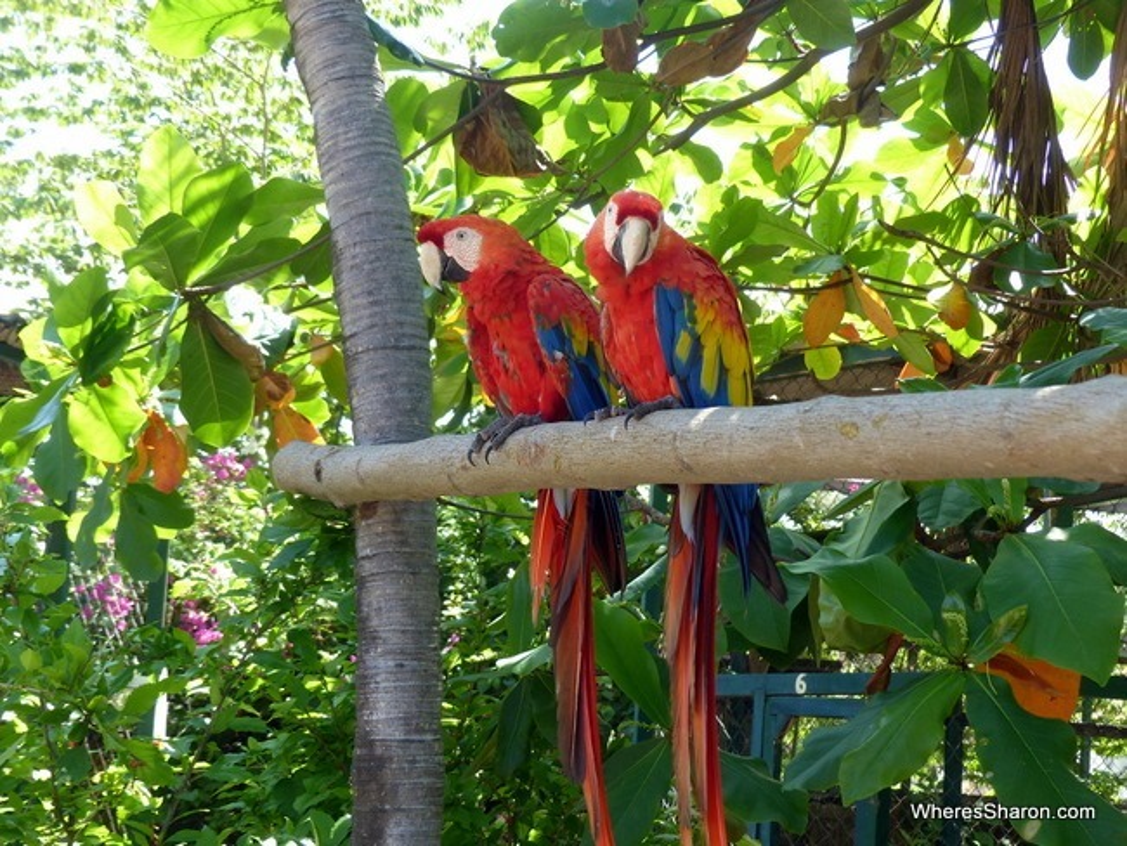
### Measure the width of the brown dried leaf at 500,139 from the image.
0.11 m

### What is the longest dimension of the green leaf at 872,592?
0.20 m

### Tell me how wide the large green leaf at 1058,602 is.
0.15 m

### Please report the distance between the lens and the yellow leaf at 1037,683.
2.53 m

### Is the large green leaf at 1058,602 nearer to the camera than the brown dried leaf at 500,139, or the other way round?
The large green leaf

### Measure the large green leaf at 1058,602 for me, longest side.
0.21 m

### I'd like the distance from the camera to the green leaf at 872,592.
2.49 m

